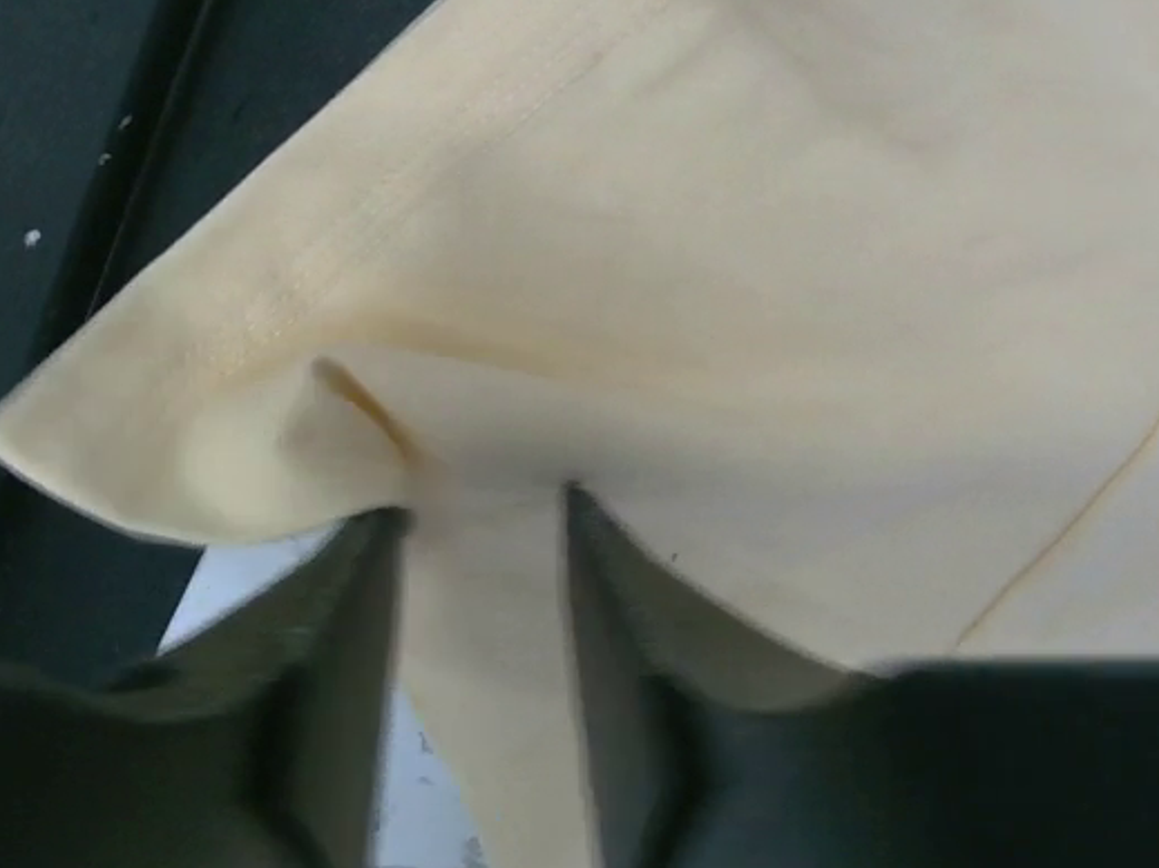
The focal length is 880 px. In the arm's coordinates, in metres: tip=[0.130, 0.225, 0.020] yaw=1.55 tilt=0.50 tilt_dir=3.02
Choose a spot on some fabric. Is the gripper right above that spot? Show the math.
Fabric: at (771, 208)
Spot straight below the gripper: (478, 494)
Offset right in the image: about 0.049 m
Offset up in the image: about 0.049 m
Image right, in the arm's axes = (cos(yaw), sin(yaw)) = (cos(1.55), sin(1.55)) = (0.021, 1.000)
Image up, in the arm's axes = (-sin(yaw), cos(yaw)) = (-1.000, 0.021)
Move = offset right * image right + offset up * image up = 0.049 * (0.021, 1.000) + 0.049 * (-1.000, 0.021) = (-0.048, 0.050) m
New position = tip + move = (0.130, 0.225) + (-0.048, 0.050) = (0.082, 0.275) m
Distance to move = sqrt((-0.048)^2 + 0.050^2) = 0.069 m
Lined up (within 0.02 m)? 0.069 >= 0.02, so no
